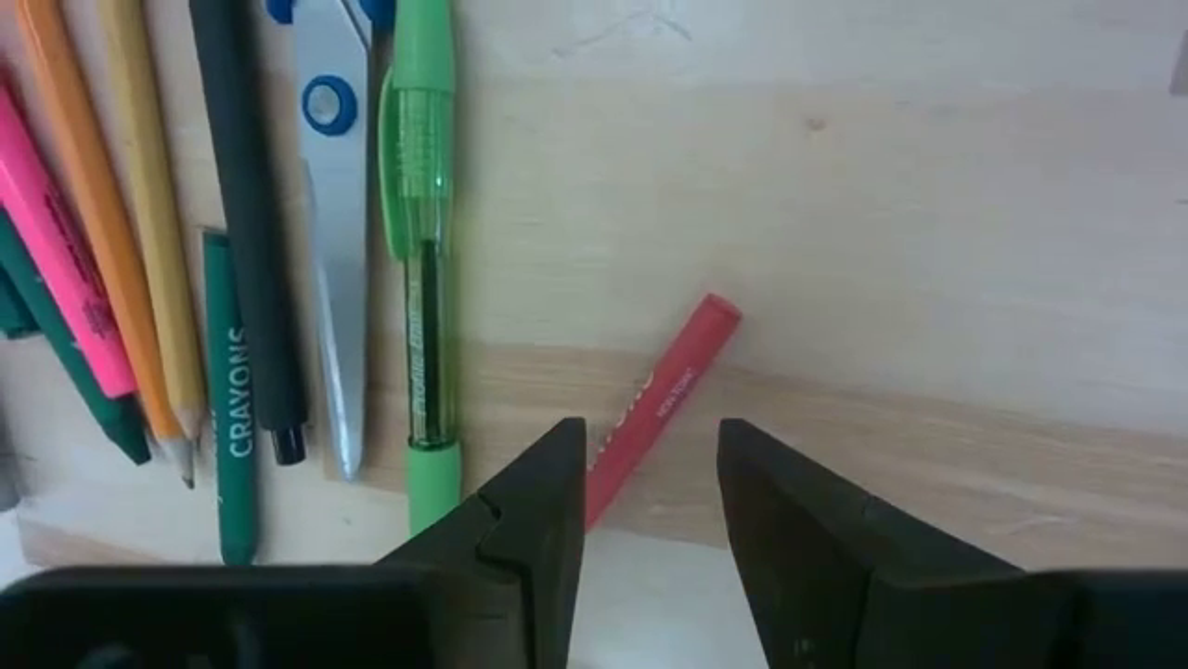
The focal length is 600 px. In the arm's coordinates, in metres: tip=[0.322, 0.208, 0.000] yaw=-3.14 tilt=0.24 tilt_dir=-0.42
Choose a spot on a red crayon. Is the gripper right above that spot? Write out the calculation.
Red crayon: at (691, 354)
Spot straight below the gripper: (659, 420)
Gap right in the image ≈ 0.006 m
Gap up in the image ≈ 0.014 m
Image right, in the arm's axes = (cos(yaw), sin(yaw)) = (cos(-3.14), sin(-3.14)) = (-1.000, -0.002)
Image up, in the arm's axes = (-sin(yaw), cos(yaw)) = (0.002, -1.000)
Move = gap right × image right + gap up × image up = 0.006 × (-1.000, -0.002) + 0.014 × (0.002, -1.000) = (-0.006, -0.014) m
New position = tip + move = (0.322, 0.208) + (-0.006, -0.014) = (0.316, 0.194) m
Distance to move = √((-0.006)² + (-0.014)²) = 0.015 m
Lined up (within 0.02 m)? 0.015 < 0.02, so yes
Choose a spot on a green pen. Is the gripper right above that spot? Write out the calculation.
Green pen: at (418, 82)
Spot straight below the gripper: (659, 420)
Gap right in the image ≈ -0.045 m
Gap up in the image ≈ 0.063 m
Image right, in the arm's axes = (cos(yaw), sin(yaw)) = (cos(-3.14), sin(-3.14)) = (-1.000, -0.002)
Image up, in the arm's axes = (-sin(yaw), cos(yaw)) = (0.002, -1.000)
Move = gap right × image right + gap up × image up = -0.045 × (-1.000, -0.002) + 0.063 × (0.002, -1.000) = (0.045, -0.063) m
New position = tip + move = (0.322, 0.208) + (0.045, -0.063) = (0.367, 0.145) m
Distance to move = √(0.045² + (-0.063)²) = 0.077 m
Lined up (within 0.02 m)? 0.077 ≥ 0.02, so no
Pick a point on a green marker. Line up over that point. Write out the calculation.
Green marker: at (117, 411)
Spot straight below the gripper: (659, 420)
Gap right in the image ≈ -0.133 m
Gap up in the image ≈ -0.010 m
Image right, in the arm's axes = (cos(yaw), sin(yaw)) = (cos(-3.14), sin(-3.14)) = (-1.000, -0.002)
Image up, in the arm's axes = (-sin(yaw), cos(yaw)) = (0.002, -1.000)
Move = gap right × image right + gap up × image up = -0.133 × (-1.000, -0.002) + (-0.010) × (0.002, -1.000) = (0.133, 0.010) m
New position = tip + move = (0.322, 0.208) + (0.133, 0.010) = (0.455, 0.218) m
Distance to move = √(0.133² + 0.010²) = 0.133 m
Lined up to begin with (within 0.02 m)? 0.133 ≥ 0.02, so no
